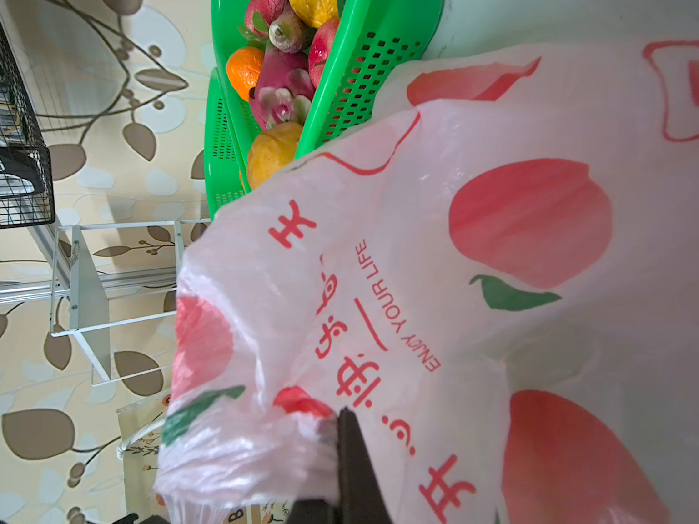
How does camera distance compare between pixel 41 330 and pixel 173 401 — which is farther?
pixel 41 330

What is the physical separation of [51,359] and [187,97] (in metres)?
0.706

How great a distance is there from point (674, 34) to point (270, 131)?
250 millimetres

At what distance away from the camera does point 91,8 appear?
0.387m

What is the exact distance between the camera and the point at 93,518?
64.4 centimetres

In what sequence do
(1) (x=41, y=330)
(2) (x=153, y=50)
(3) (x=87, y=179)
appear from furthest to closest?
(1) (x=41, y=330), (3) (x=87, y=179), (2) (x=153, y=50)

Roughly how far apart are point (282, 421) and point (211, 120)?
58.5cm

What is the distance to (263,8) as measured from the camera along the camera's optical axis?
0.370 m

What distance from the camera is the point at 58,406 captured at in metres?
0.699

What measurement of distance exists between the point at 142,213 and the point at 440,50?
2.426 feet

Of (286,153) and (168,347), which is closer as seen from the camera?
(286,153)

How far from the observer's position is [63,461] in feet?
2.174

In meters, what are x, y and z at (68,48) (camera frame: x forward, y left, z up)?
(0.411, 0.398, 0.283)

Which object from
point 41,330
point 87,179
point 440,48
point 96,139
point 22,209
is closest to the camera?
point 440,48

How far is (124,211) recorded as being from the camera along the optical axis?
26.78 inches

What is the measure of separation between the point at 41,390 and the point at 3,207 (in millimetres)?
540

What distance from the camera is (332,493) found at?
0.065m

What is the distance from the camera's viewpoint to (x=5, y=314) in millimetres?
737

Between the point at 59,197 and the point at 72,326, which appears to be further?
the point at 59,197

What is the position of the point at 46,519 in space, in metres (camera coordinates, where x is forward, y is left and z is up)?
(0.615, 0.626, -0.495)

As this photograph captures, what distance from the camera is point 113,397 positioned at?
750 millimetres

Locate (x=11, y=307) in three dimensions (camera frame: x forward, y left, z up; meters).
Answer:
(0.748, 0.864, -0.108)

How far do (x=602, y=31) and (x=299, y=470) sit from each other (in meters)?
0.217
